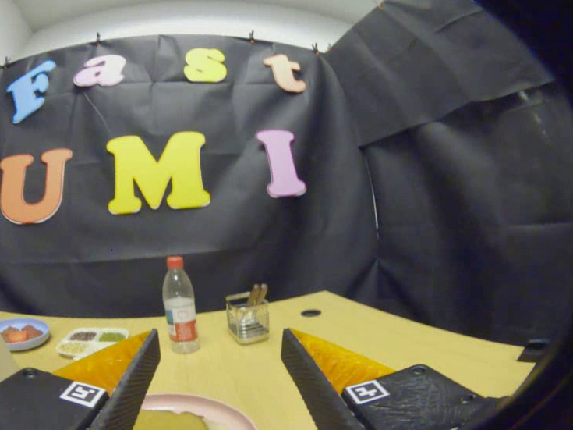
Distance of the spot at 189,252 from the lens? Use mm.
The camera is separated from the spot at 189,252 by 797 mm.
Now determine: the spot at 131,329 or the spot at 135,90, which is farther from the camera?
Depth comparison of the spot at 131,329 and the spot at 135,90: the farther is the spot at 135,90.
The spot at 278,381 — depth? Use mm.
The spot at 278,381 sits 327 mm from the camera.
